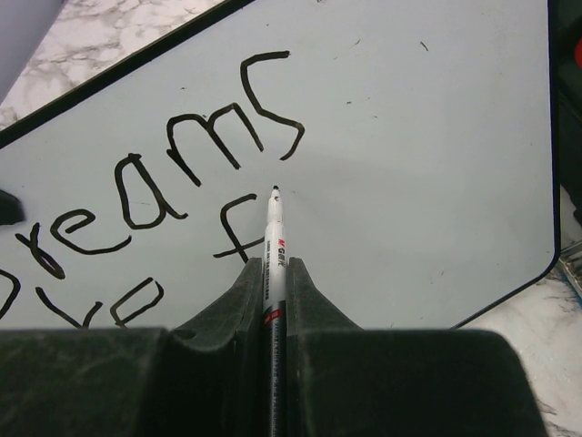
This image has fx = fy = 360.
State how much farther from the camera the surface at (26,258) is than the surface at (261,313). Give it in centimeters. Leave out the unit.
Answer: 7.0
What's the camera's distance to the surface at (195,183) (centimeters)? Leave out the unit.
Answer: 18.4
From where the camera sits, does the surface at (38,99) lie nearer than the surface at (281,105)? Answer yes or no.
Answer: No
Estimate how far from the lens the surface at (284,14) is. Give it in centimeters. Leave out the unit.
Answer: 15.8
